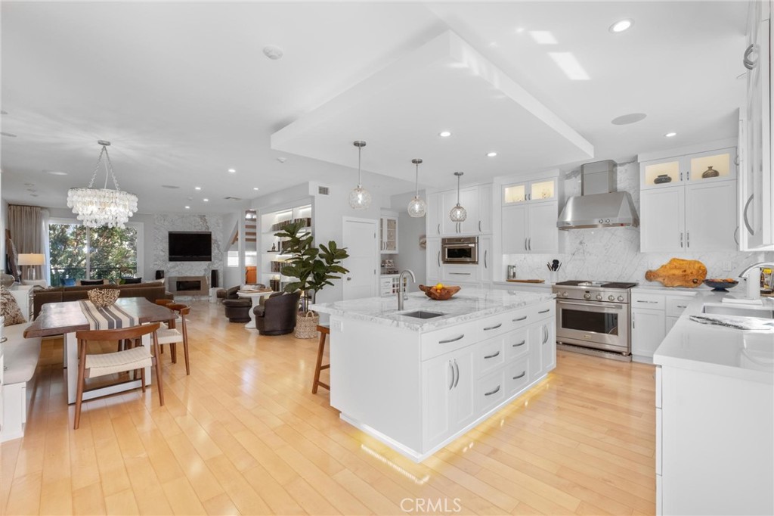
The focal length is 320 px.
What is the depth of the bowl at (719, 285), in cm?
375.0
